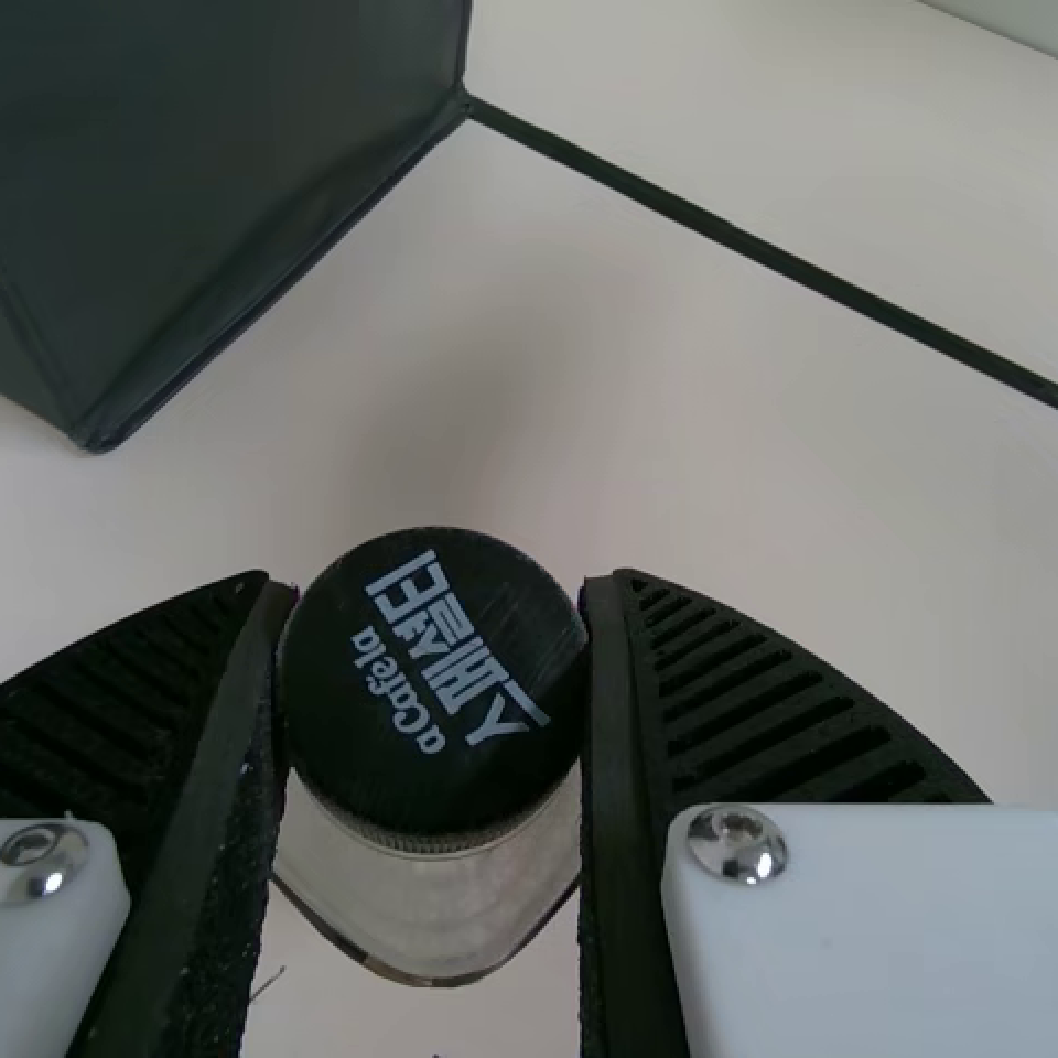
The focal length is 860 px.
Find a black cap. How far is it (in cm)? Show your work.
Pixel: (435, 662)
Opposite edges: (433, 527), (433, 836)
Apparent span = 836 - 527 = 309 px
True span ≈ 3.9 cm
Depth = focal length × true span / apparent span = 860 × 3.9 / 309 = 10.9 cm
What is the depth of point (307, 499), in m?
0.35
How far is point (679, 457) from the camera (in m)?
0.38
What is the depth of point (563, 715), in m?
0.11
